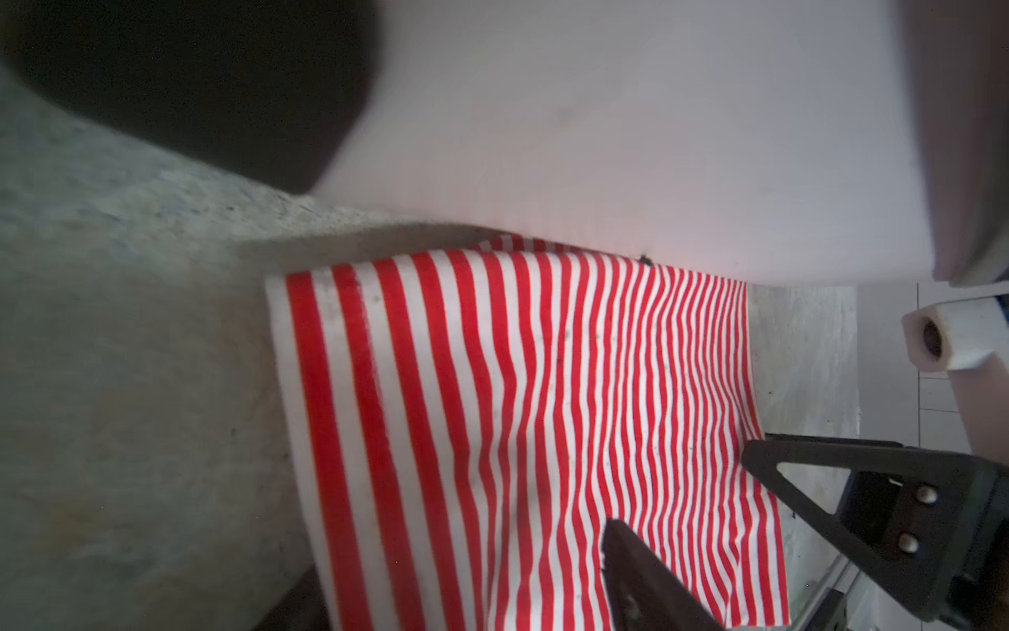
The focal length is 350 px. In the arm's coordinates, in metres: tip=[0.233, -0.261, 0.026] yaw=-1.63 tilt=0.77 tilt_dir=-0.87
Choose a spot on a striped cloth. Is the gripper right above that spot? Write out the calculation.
Striped cloth: pixel (516, 395)
Where the gripper would land: (485, 539)
Error right in the picture ~ 0.016 m
Error up in the picture ~ 0.034 m
Picture right, in the arm's axes = (cos(yaw), sin(yaw)) = (cos(-1.63), sin(-1.63)) = (-0.059, -0.998)
Picture up, in the arm's axes = (-sin(yaw), cos(yaw)) = (0.998, -0.059)
Move = error right * picture right + error up * picture up = 0.016 * (-0.059, -0.998) + 0.034 * (0.998, -0.059) = (0.033, -0.018) m
New position = tip + move = (0.233, -0.261) + (0.033, -0.018) = (0.266, -0.279) m
Distance to move = sqrt(0.033**2 + (-0.018)**2) = 0.038 m
Lined up (within 0.02 m)? 0.038 >= 0.02, so no
